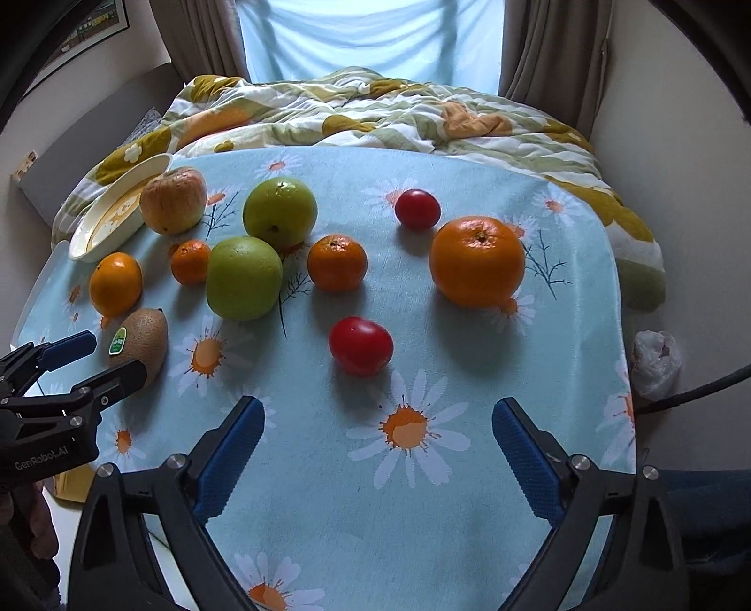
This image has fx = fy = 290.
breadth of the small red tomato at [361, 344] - 1.3in
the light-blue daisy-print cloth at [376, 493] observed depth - 5.0in
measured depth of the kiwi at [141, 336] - 5.7in
